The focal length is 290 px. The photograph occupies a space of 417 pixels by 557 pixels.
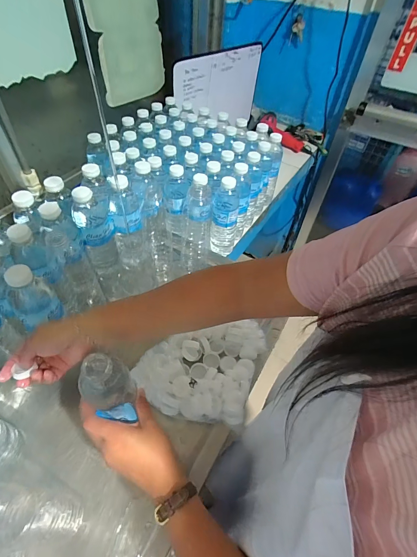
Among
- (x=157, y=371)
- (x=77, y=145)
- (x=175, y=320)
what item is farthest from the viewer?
(x=77, y=145)

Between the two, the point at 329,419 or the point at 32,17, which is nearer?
the point at 329,419

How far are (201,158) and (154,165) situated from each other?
0.452 ft

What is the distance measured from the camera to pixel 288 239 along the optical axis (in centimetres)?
167.2

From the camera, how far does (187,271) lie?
0.659 m

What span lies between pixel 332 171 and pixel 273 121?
0.383m

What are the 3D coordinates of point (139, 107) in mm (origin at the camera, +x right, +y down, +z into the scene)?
(-191, -476, 801)

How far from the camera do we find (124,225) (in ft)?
1.864

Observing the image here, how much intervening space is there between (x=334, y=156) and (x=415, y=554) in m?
1.330

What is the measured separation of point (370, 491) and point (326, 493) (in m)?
0.027

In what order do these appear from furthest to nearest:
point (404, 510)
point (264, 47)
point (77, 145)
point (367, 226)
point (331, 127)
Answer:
point (331, 127) → point (264, 47) → point (77, 145) → point (367, 226) → point (404, 510)

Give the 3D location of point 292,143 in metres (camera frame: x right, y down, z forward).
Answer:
(0.324, -0.521, 1.109)

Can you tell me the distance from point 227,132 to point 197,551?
81.8 centimetres

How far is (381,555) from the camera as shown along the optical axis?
0.540 feet

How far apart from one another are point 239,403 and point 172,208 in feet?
1.461

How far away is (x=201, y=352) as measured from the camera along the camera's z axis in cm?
53.7

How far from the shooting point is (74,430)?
1.489 ft

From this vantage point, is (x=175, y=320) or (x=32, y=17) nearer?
(x=175, y=320)

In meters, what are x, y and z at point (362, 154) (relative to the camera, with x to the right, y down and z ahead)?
(1.016, -0.820, 1.902)

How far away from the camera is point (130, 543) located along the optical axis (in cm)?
37.5

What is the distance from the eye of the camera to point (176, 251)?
699 millimetres

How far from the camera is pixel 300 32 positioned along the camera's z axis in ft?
3.322

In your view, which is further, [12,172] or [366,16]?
[366,16]
